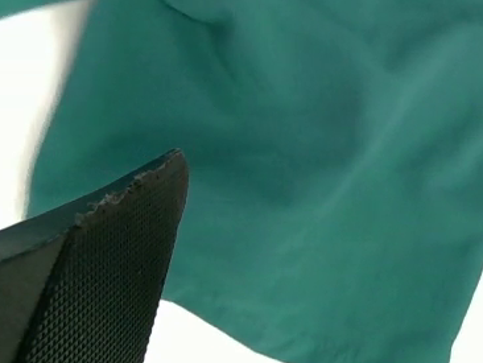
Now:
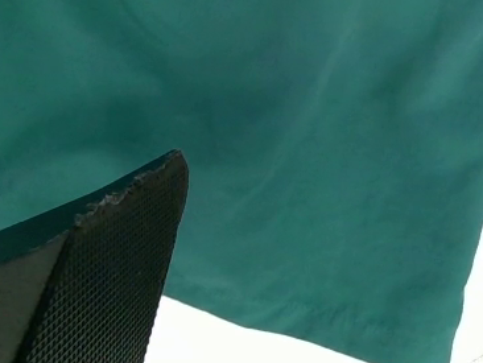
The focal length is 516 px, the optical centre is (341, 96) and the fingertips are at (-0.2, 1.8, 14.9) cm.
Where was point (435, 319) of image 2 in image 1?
out of view
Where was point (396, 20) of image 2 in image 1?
[433, 109]
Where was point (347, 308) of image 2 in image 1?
[350, 348]
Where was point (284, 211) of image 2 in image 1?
[315, 252]
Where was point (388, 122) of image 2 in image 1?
[412, 191]
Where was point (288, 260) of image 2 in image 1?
[309, 296]
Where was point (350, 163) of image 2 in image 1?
[375, 220]
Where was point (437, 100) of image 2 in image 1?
[453, 180]
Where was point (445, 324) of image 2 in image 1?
out of view
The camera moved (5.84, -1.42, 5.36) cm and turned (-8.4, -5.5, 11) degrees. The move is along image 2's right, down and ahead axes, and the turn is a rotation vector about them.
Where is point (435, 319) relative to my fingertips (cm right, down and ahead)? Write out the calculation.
In image 1: out of view, so can't triangulate
Depth ≈ 27.6 cm
Right of the camera ≈ 5.1 cm
Down from the camera ≈ 12.1 cm
Offset = (right, down, depth) − fingertips = (5.1, 12.1, 27.6) − (-0.2, 1.8, 14.9) = (5.3, 10.3, 12.7) cm
Would the fingertips close on that exact spot? no
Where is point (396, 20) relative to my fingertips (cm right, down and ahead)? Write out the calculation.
In image 1: (433, 109)
Lens distortion: small
With the camera's turn undone = (433, 109) rotated by (8.4, 5.5, -11) degrees = (480, 10)
Disparity in x = 480 − 396 = 84 px
Pixels from centre = 480 − 341 = 139 px
Depth = (focal length × move right − pixels from centre × move ahead) / disparity = (516 × 5.84 − 139 × 5.36) / 84 = (3013.44 − 745.04) / 84 = 2268.4 / 84 = 27.0 cm
Right of the camera = (x − centre x) × depth / focal length = (396 − 341) × 27.0 / 516 = 2.9 cm
Down from the camera = (y − centre y) × depth / focal length = (20 − 96) × 27.0 / 516 = -4.0 cm
Offset = (right, down, depth) − fingertips = (2.9, -4.0, 27.0) − (-0.2, 1.8, 14.9) = (3.1, -5.8, 12.1) cm
Would the fingertips close on that exact spot? no
